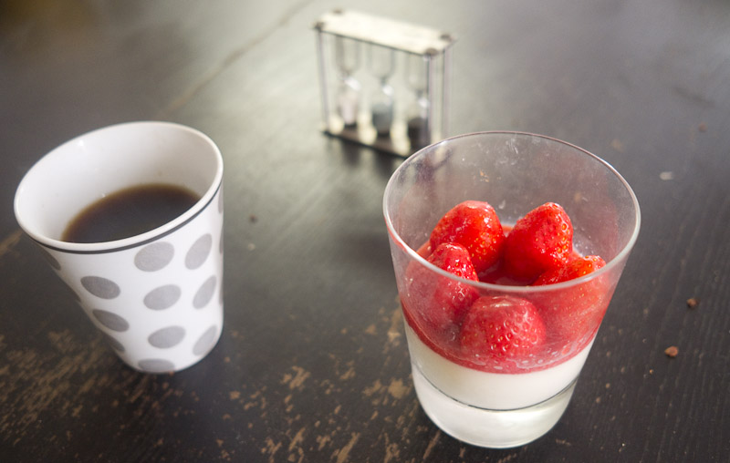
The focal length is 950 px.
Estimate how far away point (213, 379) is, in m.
0.367
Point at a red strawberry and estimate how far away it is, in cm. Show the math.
Location: (442, 290)
Endpoints: (432, 337), (451, 242)
Apparent size = √((451 - 432)² + (337 - 242)²) = 97 px
True size ≈ 3.1 cm
Depth = focal length · true size / apparent size = 950 · 3.1 / 97 = 30.4 cm
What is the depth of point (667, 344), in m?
0.366
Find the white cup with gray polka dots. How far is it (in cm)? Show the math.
Location: (144, 265)
Endpoints: (95, 130), (184, 367)
Apparent size = √((184 - 95)² + (367 - 130)²) = 253 px
True size ≈ 9.5 cm
Depth = focal length · true size / apparent size = 950 · 9.5 / 253 = 35.7 cm
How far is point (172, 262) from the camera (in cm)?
33.5
